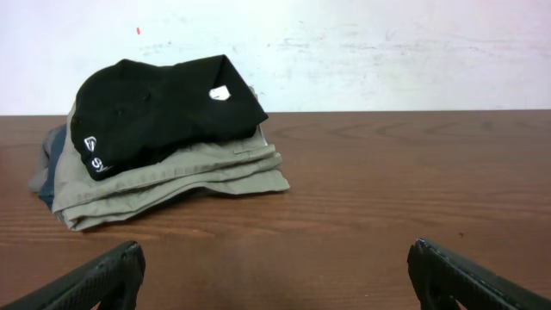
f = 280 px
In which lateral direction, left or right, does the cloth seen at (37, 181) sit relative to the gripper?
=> Left
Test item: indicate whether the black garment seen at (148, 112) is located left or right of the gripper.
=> Left
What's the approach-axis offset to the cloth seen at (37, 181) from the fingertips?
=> 25.2 centimetres
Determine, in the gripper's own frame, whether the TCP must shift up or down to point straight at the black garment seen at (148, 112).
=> Down
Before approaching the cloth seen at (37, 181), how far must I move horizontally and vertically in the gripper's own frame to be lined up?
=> 32.8 centimetres to the left / 12.5 centimetres down
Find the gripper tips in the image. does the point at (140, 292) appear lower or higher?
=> Lower
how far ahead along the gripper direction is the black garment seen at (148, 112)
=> 25.2 centimetres
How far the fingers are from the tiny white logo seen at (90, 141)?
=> 30.4 centimetres
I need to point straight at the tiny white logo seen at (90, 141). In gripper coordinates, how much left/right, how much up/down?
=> 20.9 centimetres to the left / 5.1 centimetres down
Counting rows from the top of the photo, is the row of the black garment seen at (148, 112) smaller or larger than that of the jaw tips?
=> Smaller
